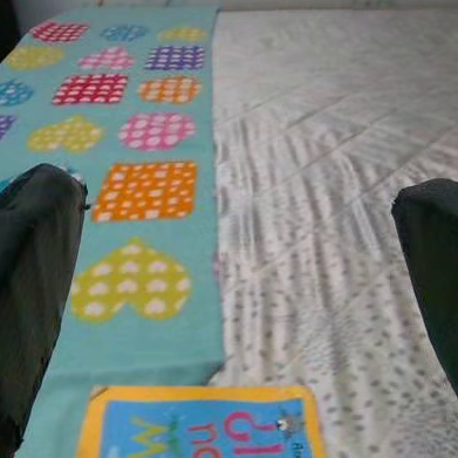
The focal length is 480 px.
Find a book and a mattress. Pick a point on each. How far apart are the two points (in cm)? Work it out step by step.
Book: at (134, 422), depth ~ 38.8 cm
Mattress: at (347, 107), depth ~ 86.6 cm
Gap in the image plane ~ 44.9 cm
Depth gap = 86.6 - 38.8 = 47.8 cm
Distance = sqrt(gap in the image plane**2 + depth gap**2) = sqrt(44.9**2 + 47.8**2) = 65.6 cm
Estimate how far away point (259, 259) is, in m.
0.549
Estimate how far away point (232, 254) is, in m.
0.556
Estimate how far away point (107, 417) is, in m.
0.391
